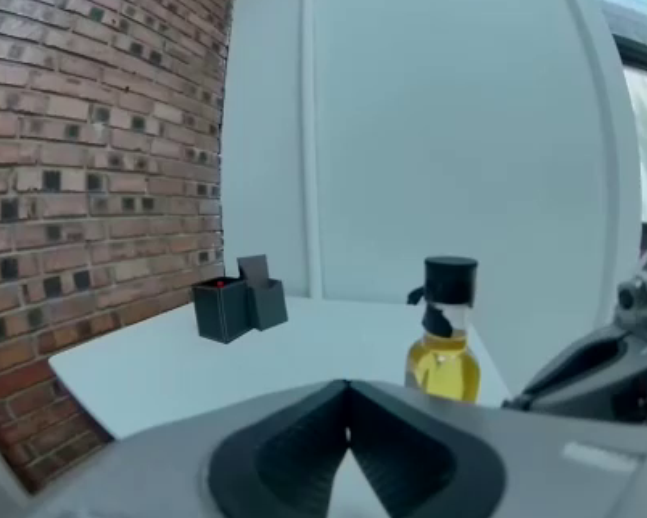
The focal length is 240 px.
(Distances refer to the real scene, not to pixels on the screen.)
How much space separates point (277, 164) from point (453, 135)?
0.527 meters

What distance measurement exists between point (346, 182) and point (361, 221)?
12.0 cm

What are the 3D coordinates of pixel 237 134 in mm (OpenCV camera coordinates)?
(-312, -448, 795)

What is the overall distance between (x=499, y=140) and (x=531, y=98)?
0.160 metres

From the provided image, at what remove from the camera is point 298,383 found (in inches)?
12.90

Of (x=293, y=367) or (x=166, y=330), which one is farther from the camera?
(x=166, y=330)

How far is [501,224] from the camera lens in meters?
0.535

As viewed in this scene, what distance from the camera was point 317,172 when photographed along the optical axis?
0.706m

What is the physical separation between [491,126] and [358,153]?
0.372 meters

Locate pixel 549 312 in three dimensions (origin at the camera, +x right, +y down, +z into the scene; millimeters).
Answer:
(616, 148, 501)

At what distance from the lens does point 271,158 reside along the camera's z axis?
29.66 inches

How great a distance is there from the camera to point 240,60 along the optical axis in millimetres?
752

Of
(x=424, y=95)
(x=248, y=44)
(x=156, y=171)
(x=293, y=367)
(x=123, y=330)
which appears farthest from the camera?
(x=248, y=44)

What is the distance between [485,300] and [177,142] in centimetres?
102.4

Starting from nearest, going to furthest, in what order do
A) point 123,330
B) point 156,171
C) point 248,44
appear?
point 123,330 < point 156,171 < point 248,44

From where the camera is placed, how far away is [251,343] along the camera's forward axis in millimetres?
450

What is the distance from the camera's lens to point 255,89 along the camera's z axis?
745mm

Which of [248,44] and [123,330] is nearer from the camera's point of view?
[123,330]

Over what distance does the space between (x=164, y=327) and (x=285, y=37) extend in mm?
980

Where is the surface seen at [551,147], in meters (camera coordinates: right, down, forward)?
(0.581, -0.292, 0.443)

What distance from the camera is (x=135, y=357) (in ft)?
1.218

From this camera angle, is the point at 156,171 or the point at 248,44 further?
the point at 248,44

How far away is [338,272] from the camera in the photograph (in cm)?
72.7
